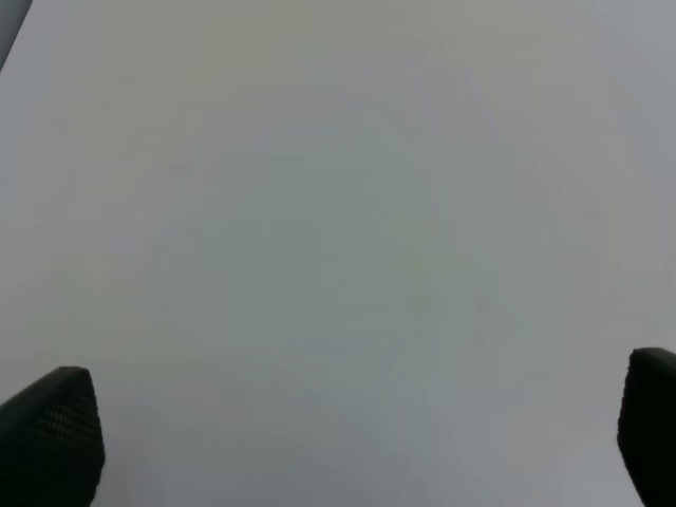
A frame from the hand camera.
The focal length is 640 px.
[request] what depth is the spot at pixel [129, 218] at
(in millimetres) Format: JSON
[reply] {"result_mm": 431}
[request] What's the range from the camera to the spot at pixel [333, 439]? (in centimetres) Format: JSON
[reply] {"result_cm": 35.9}
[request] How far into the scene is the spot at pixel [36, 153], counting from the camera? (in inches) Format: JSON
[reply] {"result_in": 18.0}
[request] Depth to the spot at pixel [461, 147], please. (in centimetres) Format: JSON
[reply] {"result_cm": 47.5}
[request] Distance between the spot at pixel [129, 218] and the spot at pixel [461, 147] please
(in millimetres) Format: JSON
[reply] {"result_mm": 240}
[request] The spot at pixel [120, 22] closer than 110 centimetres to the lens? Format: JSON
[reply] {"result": true}
